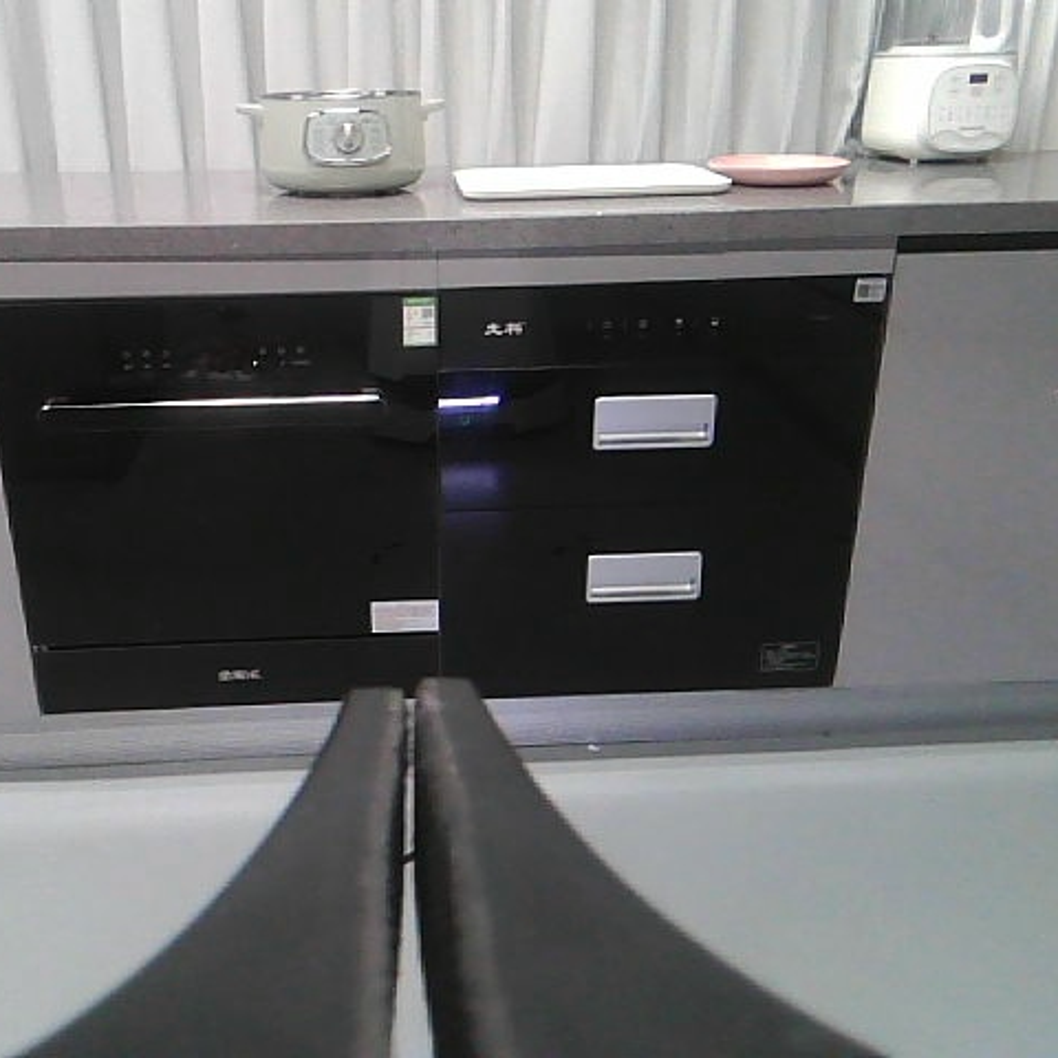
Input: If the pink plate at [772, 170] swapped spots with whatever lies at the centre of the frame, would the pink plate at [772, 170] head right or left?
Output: left
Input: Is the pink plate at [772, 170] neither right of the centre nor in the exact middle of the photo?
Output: no
